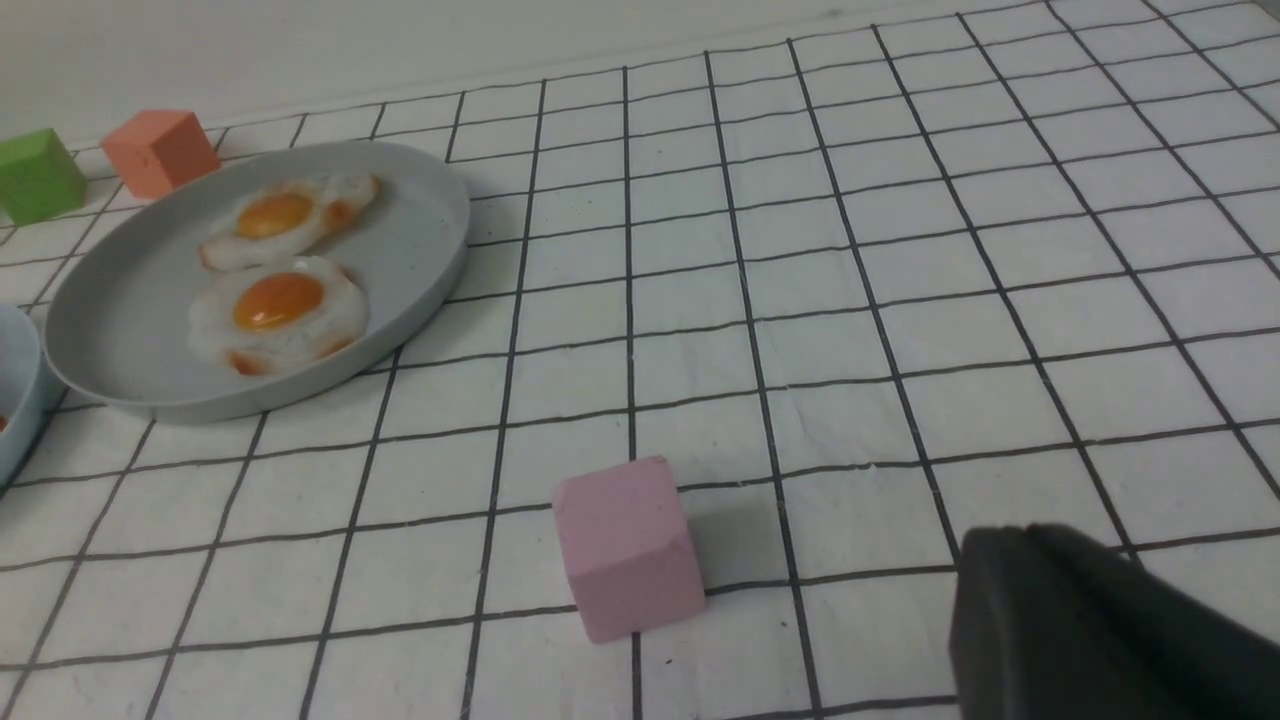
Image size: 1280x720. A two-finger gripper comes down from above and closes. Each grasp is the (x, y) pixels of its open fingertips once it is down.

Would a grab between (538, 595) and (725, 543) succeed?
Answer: Yes

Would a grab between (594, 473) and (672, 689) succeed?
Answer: Yes

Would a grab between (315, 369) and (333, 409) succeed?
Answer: Yes

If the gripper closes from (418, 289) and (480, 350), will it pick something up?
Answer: No

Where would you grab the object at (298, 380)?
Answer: [[317, 351], [345, 425]]

